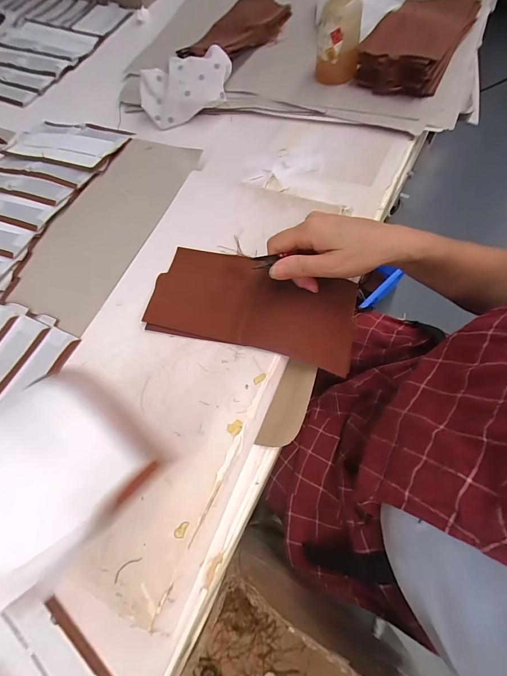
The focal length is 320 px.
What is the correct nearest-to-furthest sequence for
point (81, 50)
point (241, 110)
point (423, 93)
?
point (423, 93), point (241, 110), point (81, 50)

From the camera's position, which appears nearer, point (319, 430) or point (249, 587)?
point (249, 587)

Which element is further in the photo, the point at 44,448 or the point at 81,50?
the point at 81,50

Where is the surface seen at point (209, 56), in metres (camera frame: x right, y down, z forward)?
(-0.070, -0.440, 0.489)

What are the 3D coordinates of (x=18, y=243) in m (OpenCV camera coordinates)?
(-0.312, -0.125, 0.418)

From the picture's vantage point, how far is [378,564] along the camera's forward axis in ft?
1.200

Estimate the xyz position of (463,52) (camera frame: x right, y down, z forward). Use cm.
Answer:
(32.4, -44.1, 48.9)

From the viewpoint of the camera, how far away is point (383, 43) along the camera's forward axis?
18.10 inches

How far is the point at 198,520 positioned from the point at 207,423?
80 mm

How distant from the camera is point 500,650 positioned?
17.3 cm

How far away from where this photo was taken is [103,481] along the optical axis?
0.141 meters

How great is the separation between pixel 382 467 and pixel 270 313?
0.183m

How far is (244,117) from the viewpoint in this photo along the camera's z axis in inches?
20.46

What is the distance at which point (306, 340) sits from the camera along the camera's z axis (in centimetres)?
33.9

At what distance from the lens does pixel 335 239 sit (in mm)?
298

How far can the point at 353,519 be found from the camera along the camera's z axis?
394 mm

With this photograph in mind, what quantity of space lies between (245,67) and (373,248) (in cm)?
49.0

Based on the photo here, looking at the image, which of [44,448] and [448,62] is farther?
[448,62]

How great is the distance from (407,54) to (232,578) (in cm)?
69.1

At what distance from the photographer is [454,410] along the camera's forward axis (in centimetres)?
27.5

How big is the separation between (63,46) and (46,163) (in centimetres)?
39.6

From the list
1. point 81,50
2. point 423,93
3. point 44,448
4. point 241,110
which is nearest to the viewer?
point 44,448

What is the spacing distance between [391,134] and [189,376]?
0.445 meters
